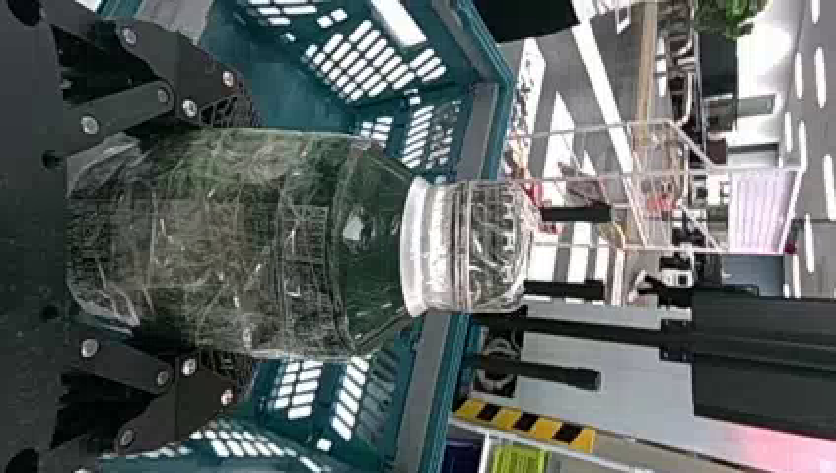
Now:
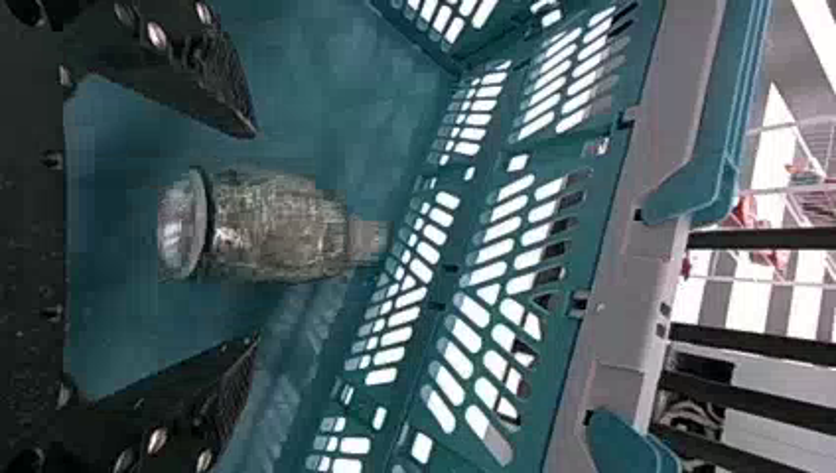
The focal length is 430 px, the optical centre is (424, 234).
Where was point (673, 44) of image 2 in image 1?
[472, 138]
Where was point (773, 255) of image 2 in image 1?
[554, 225]
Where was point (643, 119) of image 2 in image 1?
[460, 171]
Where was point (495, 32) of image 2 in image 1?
[381, 99]
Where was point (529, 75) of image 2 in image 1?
[406, 133]
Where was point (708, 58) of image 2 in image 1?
[484, 148]
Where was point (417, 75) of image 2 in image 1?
[329, 116]
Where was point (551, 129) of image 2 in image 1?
[420, 167]
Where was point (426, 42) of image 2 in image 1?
[336, 97]
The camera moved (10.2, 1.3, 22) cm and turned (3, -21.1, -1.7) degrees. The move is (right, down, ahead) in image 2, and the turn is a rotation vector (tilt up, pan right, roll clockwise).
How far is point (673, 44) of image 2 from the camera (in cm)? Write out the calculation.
Same point in image 1: (472, 138)
Lens distortion: small
Corrected for the turn = (472, 138) rotated by (-3, 21.1, 1.7) degrees = (649, 156)
Shift in y = 156 - 44 = 112 px
Pixels from centre = 156 - 234 = -78 px
Depth = (focal length × move down - pixels from centre × move ahead) / shift = (430 × 1.3 - (-78) × 22) / 112 = (559 - (-1716)) / 112 = 2275 / 112 = 20.3 cm
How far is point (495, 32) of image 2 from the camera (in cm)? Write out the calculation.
Same point in image 1: (381, 99)
Lens distortion: small
Corrected for the turn = (381, 99) rotated by (-3, 21.1, 1.7) degrees = (546, 121)
Shift in y = 121 - 32 = 89 px
Pixels from centre = 121 - 234 = -113 px
Depth = (focal length × move down - pixels from centre × move ahead) / shift = (430 × 1.3 - (-113) × 22) / 89 = (559 - (-2486)) / 89 = 3045 / 89 = 34.2 cm
